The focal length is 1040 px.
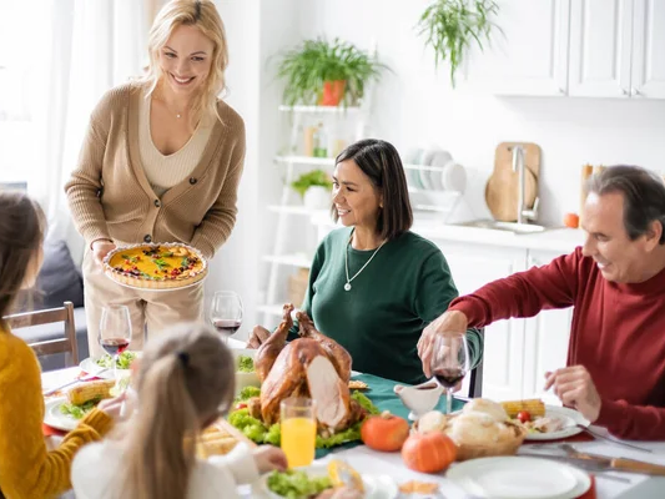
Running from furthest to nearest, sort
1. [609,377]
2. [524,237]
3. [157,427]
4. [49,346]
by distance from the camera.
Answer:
[524,237], [49,346], [609,377], [157,427]

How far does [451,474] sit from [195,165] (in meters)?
1.63

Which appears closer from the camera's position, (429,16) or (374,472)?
(374,472)

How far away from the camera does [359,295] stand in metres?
2.80

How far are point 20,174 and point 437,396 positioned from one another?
3.32 metres

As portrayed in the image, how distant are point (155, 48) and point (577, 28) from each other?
76.0 inches

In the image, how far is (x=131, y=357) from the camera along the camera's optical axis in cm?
255

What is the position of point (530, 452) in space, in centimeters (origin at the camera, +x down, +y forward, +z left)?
(38, 198, -38)

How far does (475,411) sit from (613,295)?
484 mm

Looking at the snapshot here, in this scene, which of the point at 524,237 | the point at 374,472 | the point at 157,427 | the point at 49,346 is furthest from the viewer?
the point at 524,237

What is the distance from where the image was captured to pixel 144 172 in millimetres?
3156

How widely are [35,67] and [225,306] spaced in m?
2.78

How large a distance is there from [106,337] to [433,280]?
34.6 inches

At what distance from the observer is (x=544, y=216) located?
15.3 feet

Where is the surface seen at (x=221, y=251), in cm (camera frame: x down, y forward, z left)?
(1, 542, 58)

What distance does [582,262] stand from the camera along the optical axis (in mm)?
2428

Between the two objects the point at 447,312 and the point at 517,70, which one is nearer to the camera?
the point at 447,312

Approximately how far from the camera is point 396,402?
2311mm

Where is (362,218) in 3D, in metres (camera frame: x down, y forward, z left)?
(-0.08, 2.81, -0.08)

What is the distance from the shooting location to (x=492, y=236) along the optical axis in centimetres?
426

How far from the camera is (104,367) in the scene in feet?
8.38

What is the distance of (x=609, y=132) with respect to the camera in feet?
14.6

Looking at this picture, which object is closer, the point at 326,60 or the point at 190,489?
the point at 190,489
